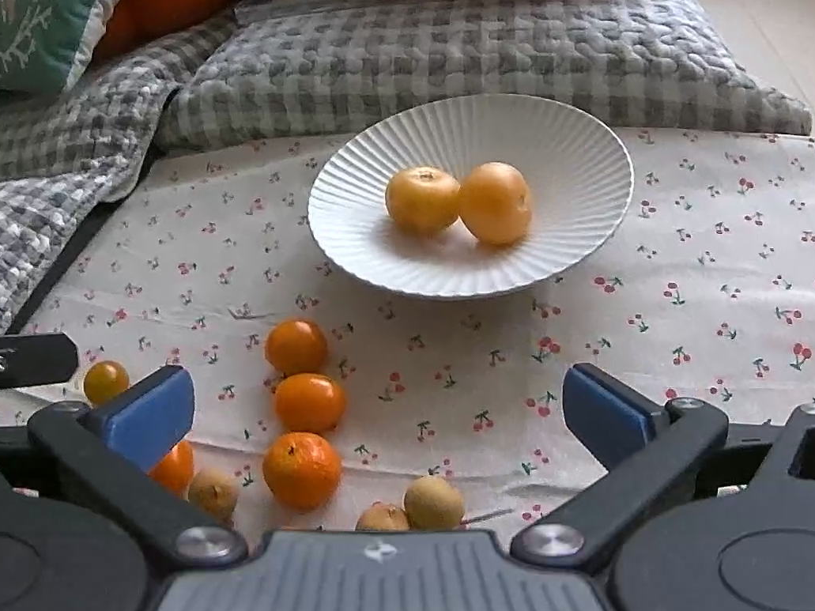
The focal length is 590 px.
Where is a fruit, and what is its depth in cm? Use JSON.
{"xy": [301, 465], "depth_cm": 26.0}
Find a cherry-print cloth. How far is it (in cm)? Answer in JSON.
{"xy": [767, 276], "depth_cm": 31.2}
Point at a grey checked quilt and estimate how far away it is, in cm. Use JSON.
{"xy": [635, 54], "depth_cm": 44.1}
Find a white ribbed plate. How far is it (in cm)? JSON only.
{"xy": [578, 169], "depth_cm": 37.9}
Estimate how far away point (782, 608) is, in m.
0.04
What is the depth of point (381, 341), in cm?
34.4
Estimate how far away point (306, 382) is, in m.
0.30
